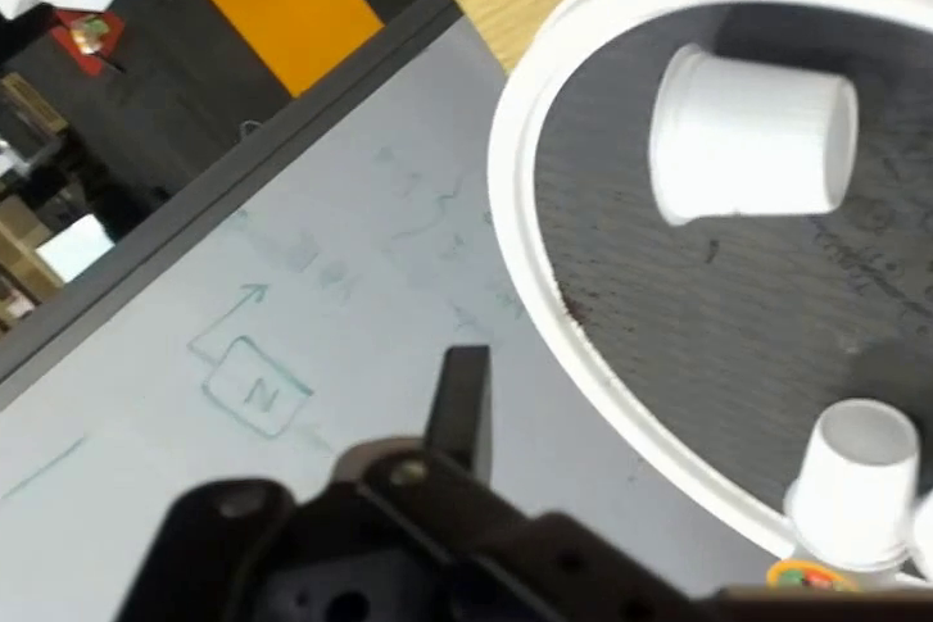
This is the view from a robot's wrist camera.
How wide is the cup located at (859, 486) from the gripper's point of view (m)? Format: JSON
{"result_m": 0.043}

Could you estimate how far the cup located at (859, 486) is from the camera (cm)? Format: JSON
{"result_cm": 33.2}

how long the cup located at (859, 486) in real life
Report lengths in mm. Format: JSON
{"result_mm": 66}

